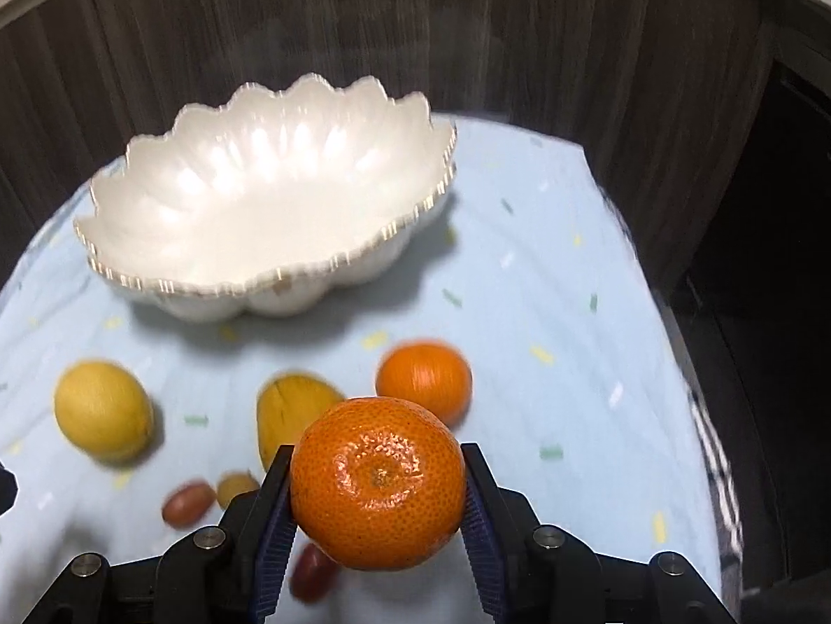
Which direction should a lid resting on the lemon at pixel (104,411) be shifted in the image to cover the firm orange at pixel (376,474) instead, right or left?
Right.
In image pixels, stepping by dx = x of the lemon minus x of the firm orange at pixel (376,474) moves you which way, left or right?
Left.
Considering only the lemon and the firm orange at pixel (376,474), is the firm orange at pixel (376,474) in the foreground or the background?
The foreground.
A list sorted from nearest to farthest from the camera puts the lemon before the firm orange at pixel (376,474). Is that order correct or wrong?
Wrong.
